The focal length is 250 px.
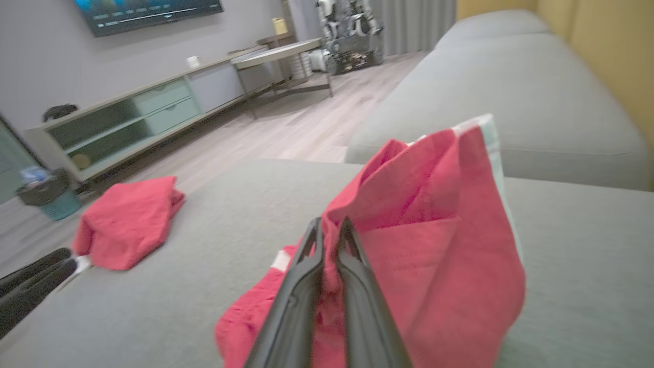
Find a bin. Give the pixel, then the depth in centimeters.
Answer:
(49, 197), 142.8 centimeters

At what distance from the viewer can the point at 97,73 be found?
175.4cm

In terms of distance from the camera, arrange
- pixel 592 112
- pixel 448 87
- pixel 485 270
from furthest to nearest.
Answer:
pixel 448 87 > pixel 592 112 > pixel 485 270

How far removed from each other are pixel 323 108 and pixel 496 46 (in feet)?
4.485

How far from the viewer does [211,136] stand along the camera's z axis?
220.0cm

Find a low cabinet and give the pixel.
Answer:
(153, 107)

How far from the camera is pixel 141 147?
180.3 cm

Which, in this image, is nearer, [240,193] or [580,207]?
[580,207]

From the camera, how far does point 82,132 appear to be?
5.220ft

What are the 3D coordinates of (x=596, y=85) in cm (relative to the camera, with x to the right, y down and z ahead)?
(61.4, -27.2, 53.7)

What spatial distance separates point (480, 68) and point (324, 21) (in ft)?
10.338

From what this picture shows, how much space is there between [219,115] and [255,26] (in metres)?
1.124

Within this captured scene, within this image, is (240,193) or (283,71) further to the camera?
(283,71)

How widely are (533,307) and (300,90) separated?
8.461 feet

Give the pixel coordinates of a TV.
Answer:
[148,9]

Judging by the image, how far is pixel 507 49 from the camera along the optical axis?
84.9cm

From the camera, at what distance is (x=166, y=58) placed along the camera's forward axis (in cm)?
213.8

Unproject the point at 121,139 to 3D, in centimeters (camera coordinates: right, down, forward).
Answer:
(-151.1, -47.9, 180.5)

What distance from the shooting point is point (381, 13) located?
3145 mm

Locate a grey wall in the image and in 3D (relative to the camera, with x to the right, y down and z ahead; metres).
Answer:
(51,56), at (-1.810, -0.972, 1.528)

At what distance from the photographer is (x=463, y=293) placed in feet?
0.391
